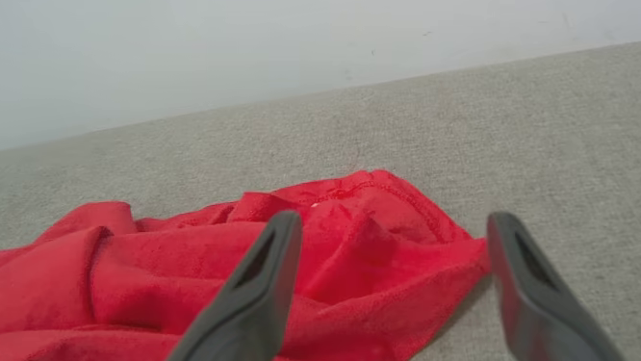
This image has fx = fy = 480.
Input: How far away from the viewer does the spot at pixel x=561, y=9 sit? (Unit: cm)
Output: 51.0
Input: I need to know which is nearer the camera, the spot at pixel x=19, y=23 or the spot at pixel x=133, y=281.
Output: spot at pixel x=133, y=281
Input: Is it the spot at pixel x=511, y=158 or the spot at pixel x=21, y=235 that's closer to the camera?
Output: spot at pixel x=511, y=158
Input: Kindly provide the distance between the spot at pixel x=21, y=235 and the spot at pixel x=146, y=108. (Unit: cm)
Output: 35.1
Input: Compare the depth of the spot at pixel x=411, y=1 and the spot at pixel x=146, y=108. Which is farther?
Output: spot at pixel x=146, y=108
